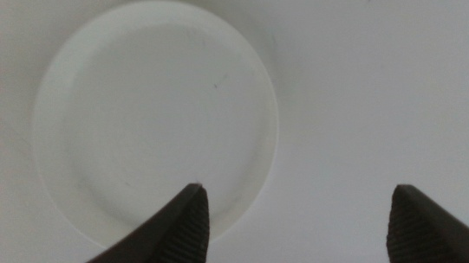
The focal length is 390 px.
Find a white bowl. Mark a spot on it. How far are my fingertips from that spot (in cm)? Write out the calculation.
Where the fingertips would meet: at (295, 214), depth ~ 11.9 cm
White bowl: at (156, 116), depth ~ 29.4 cm
Ahead = object depth - fingertip depth = 29.4 - 11.9 = 17.5 cm
Right of the fingertips ~ -9.3 cm
Down from the fingertips ~ -2.7 cm
Total distance = sqrt(ahead**2 + right**2 + down**2) = sqrt(17.5**2 + (-9.3)**2 + (-2.7)**2) = 20.0 cm
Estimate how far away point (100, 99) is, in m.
0.303
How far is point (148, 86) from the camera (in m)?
0.297
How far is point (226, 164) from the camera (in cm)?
28.3
